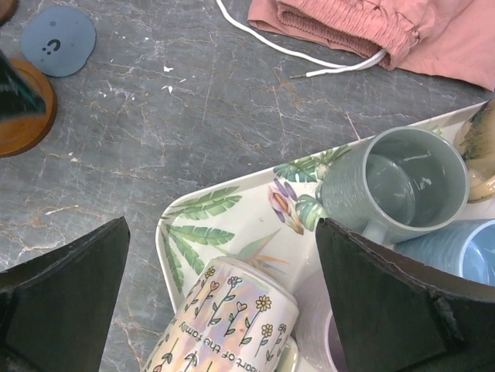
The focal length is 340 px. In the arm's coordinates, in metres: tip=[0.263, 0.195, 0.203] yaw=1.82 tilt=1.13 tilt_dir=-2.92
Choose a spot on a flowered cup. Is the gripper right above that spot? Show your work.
Flowered cup: pixel (227, 332)
Spot straight below the gripper: (212, 249)
Gap right in the picture ≈ 0.009 m
Gap up in the picture ≈ -0.061 m
Picture right, in the arm's axes = (cos(yaw), sin(yaw)) = (cos(1.82), sin(1.82)) = (-0.247, 0.969)
Picture up, in the arm's axes = (-sin(yaw), cos(yaw)) = (-0.969, -0.247)
Move = gap right · picture right + gap up · picture up = 0.009 · (-0.247, 0.969) + (-0.061) · (-0.969, -0.247) = (0.057, 0.024) m
Target = tip + move = (0.263, 0.195) + (0.057, 0.024) = (0.320, 0.219) m
Length of the move = √(0.057² + 0.024²) = 0.062 m
Lined up (within 0.02 m)? 0.062 ≥ 0.02, so no
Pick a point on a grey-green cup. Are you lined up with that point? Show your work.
Grey-green cup: pixel (396, 182)
Spot straight below the gripper: (212, 249)
Gap right in the picture ≈ 0.189 m
Gap up in the picture ≈ 0.069 m
Picture right, in the arm's axes = (cos(yaw), sin(yaw)) = (cos(1.82), sin(1.82)) = (-0.247, 0.969)
Picture up, in the arm's axes = (-sin(yaw), cos(yaw)) = (-0.969, -0.247)
Move = gap right · picture right + gap up · picture up = 0.189 · (-0.247, 0.969) + 0.069 · (-0.969, -0.247) = (-0.114, 0.166) m
Target = tip + move = (0.263, 0.195) + (-0.114, 0.166) = (0.149, 0.361) m
Length of the move = √((-0.114)² + 0.166²) = 0.201 m
Lined up (within 0.02 m)? 0.201 ≥ 0.02, so no
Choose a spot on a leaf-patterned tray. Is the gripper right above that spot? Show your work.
Leaf-patterned tray: pixel (246, 220)
Spot straight below the gripper: (212, 249)
Gap right in the picture ≈ 0.034 m
Gap up in the picture ≈ 0.029 m
Picture right, in the arm's axes = (cos(yaw), sin(yaw)) = (cos(1.82), sin(1.82)) = (-0.247, 0.969)
Picture up, in the arm's axes = (-sin(yaw), cos(yaw)) = (-0.969, -0.247)
Move = gap right · picture right + gap up · picture up = 0.034 · (-0.247, 0.969) + 0.029 · (-0.969, -0.247) = (-0.036, 0.026) m
Target = tip + move = (0.263, 0.195) + (-0.036, 0.026) = (0.227, 0.221) m
Length of the move = √((-0.036)² + 0.026²) = 0.044 m
Lined up (within 0.02 m)? 0.044 ≥ 0.02, so no
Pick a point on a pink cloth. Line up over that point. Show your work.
Pink cloth: pixel (446, 38)
Spot straight below the gripper: (212, 249)
Gap right in the picture ≈ 0.268 m
Gap up in the picture ≈ 0.241 m
Picture right, in the arm's axes = (cos(yaw), sin(yaw)) = (cos(1.82), sin(1.82)) = (-0.247, 0.969)
Picture up, in the arm's axes = (-sin(yaw), cos(yaw)) = (-0.969, -0.247)
Move = gap right · picture right + gap up · picture up = 0.268 · (-0.247, 0.969) + 0.241 · (-0.969, -0.247) = (-0.300, 0.200) m
Target = tip + move = (0.263, 0.195) + (-0.300, 0.200) = (-0.037, 0.395) m
Length of the move = √((-0.300)² + 0.200²) = 0.361 m
Already lined up (within 0.02 m)? 0.361 ≥ 0.02, so no
